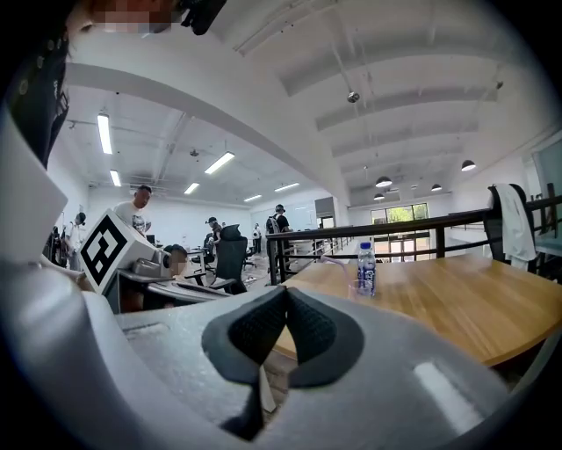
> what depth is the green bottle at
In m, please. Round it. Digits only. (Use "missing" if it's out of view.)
missing
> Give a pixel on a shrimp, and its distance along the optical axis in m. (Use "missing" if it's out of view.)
missing
